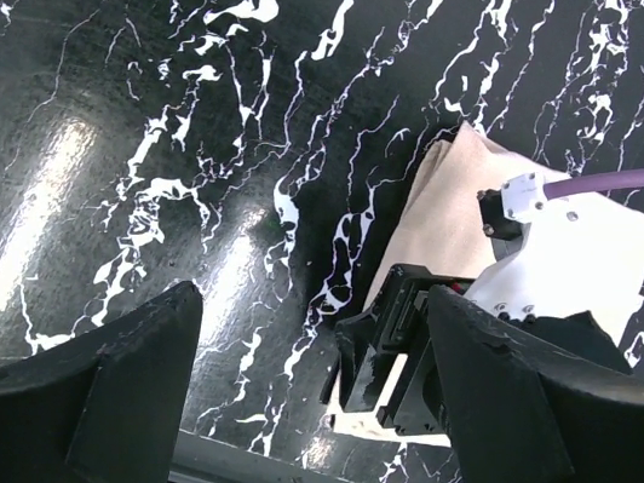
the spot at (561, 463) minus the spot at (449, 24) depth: -279 millimetres
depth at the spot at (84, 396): 76 millimetres
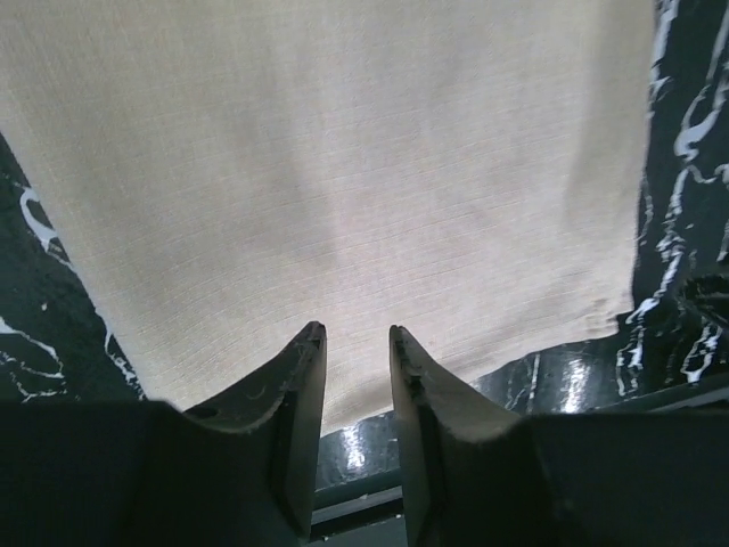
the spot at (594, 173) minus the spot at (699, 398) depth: -114 millimetres
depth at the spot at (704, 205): 250 millimetres
